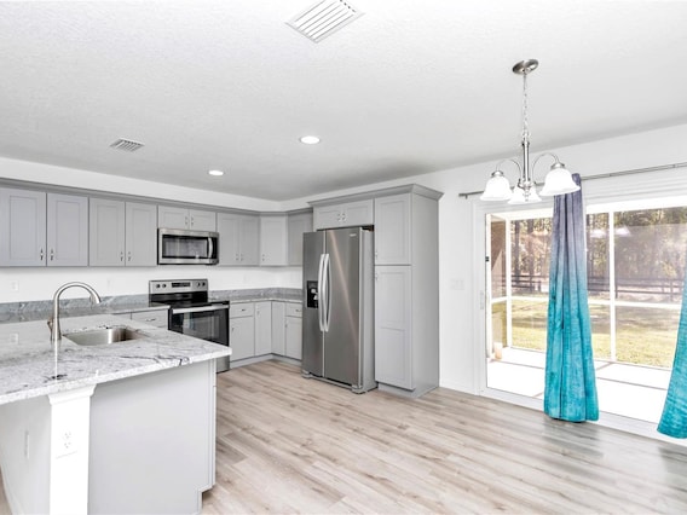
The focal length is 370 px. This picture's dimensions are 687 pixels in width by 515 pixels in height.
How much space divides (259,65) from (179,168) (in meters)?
2.52

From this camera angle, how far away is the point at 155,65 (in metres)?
2.02

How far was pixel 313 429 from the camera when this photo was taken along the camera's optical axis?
315 centimetres

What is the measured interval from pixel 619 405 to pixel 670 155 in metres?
2.19

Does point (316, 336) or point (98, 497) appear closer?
point (98, 497)

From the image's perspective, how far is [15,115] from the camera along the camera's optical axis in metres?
2.65

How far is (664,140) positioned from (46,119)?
16.0ft

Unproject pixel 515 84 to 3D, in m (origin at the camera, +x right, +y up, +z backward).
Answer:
(1.06, 1.07, -2.27)

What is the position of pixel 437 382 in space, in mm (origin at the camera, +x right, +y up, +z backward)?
(1099, -1471, -4312)

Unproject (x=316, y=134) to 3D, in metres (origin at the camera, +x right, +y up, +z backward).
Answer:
(-0.23, 1.05, -3.12)

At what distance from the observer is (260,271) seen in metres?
6.02

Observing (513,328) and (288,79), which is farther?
(513,328)

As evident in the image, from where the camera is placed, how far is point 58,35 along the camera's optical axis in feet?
5.78

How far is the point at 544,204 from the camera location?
3.64 meters

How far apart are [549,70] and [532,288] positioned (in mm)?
2346

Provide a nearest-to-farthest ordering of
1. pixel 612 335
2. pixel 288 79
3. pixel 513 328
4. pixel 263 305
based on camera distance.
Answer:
pixel 288 79 → pixel 612 335 → pixel 513 328 → pixel 263 305

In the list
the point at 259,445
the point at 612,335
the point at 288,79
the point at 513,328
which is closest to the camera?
the point at 288,79

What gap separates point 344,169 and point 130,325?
2704 millimetres

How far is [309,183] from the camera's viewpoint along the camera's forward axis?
16.1ft

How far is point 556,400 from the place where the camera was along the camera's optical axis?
11.0 feet

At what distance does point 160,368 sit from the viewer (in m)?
1.79

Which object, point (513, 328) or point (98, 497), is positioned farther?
point (513, 328)

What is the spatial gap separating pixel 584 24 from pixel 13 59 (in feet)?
9.61
